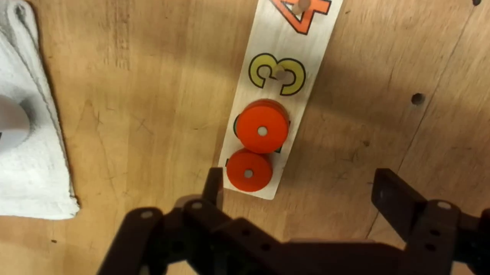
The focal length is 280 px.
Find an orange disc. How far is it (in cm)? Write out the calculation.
Position in the image: (249, 166)
Edges: (226, 163), (270, 179)
Apparent span = √((270 − 226)² + (179 − 163)²) = 47 px
Actual span ≈ 3.6 cm
Distance = focal length × actual span / apparent span = 280 × 3.6 / 47 = 21.4 cm
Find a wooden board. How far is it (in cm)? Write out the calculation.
Position in the image: (288, 39)
Edges: (239, 77), (307, 101)
Apparent span = √((307 − 239)² + (101 − 77)²) = 72 px
Actual span ≈ 5.3 cm
Distance = focal length × actual span / apparent span = 280 × 5.3 / 72 = 20.6 cm
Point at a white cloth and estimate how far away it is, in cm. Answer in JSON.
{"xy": [36, 190], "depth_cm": 26.5}
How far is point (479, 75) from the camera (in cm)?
20.1
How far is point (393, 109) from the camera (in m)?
0.215
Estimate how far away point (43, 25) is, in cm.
21.9
